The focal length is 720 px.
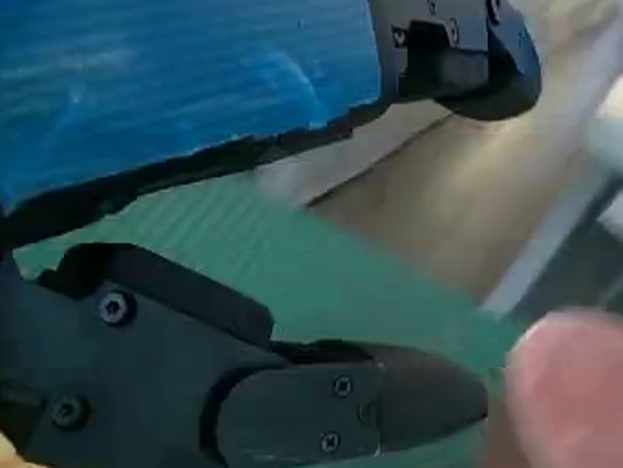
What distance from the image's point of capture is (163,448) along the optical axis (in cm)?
8.9

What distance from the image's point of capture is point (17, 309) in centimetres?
7.9

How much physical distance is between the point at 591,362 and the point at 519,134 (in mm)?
2496

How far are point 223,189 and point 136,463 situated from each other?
1.352ft

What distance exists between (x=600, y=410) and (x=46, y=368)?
0.34 metres

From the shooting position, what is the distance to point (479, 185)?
86.65 inches

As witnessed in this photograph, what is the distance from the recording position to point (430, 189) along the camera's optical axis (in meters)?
2.05

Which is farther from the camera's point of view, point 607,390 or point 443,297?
point 443,297

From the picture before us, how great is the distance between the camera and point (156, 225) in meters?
0.43

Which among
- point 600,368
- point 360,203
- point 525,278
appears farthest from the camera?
point 360,203

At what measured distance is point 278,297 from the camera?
0.42 metres

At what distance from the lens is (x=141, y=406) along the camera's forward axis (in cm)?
8.7

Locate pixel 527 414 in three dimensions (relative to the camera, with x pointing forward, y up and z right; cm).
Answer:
(26.2, -6.9, 8.2)

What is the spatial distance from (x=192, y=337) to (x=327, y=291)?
0.36m

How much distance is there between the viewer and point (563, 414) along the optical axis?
35.5 cm

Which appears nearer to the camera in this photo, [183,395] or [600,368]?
[183,395]

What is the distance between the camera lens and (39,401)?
81 mm

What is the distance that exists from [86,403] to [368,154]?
6.398ft

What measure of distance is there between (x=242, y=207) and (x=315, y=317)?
103 millimetres

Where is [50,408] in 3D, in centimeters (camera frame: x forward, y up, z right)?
(8.1, -1.9, -2.9)

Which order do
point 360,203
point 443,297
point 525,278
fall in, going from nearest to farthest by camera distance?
point 443,297 < point 525,278 < point 360,203

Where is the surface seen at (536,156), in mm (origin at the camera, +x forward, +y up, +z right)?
(2614, 287, 830)

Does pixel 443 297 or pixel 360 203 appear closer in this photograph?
pixel 443 297
